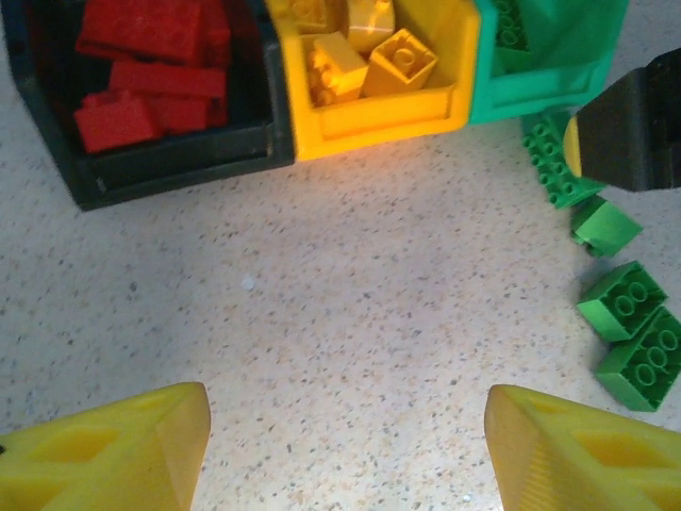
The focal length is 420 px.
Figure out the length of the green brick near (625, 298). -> about 52 millimeters
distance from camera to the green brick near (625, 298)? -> about 270 millimeters
